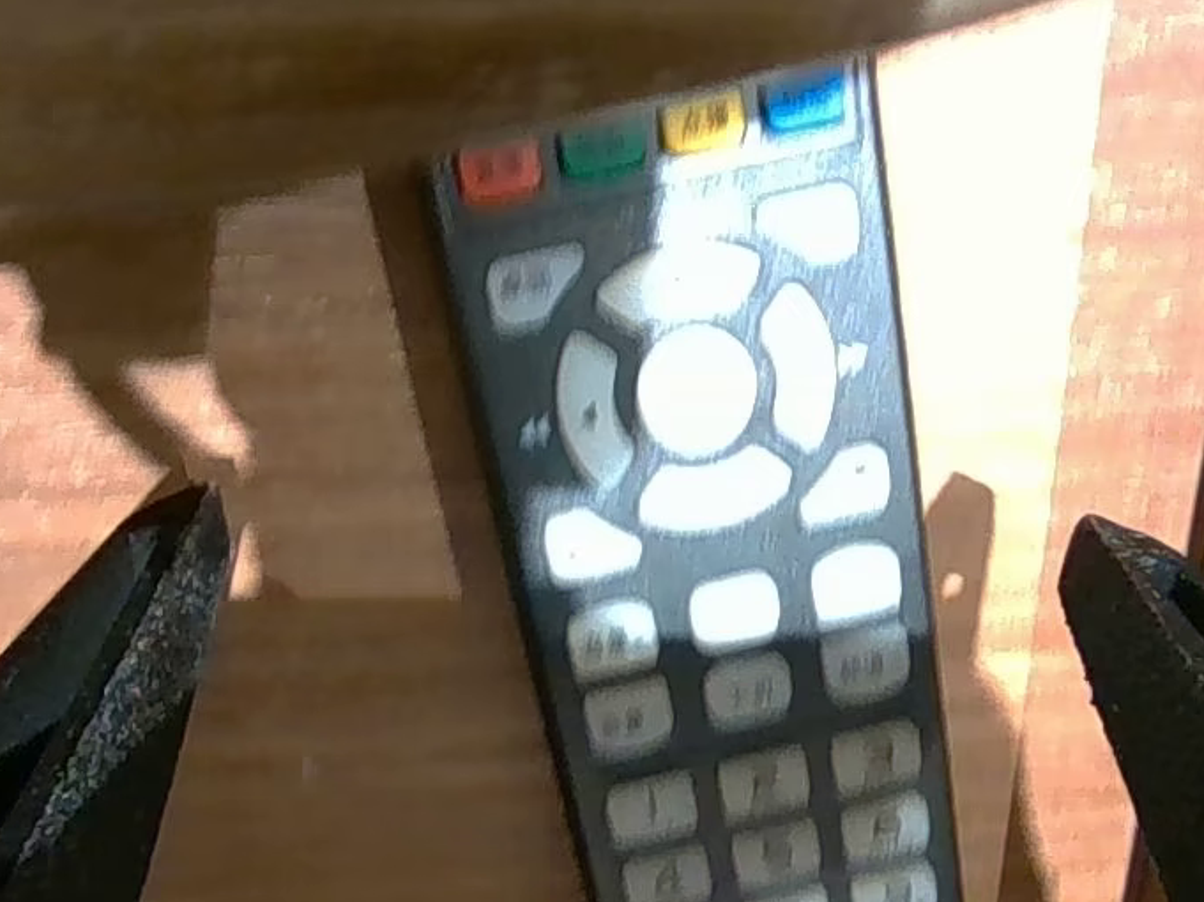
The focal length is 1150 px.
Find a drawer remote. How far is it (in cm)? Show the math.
Position in the image: (736, 632)
Endpoints: (529, 653), (926, 574)
Size in pixels = √((926 − 529)² + (653 − 574)²) = 405 px
True size ≈ 5.2 cm
Distance from the camera = focal length × true size / size in pixels = 1150 × 5.2 / 405 = 14.8 cm
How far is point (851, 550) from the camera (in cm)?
14.5
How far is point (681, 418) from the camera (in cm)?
13.7
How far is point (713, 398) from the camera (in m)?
0.14
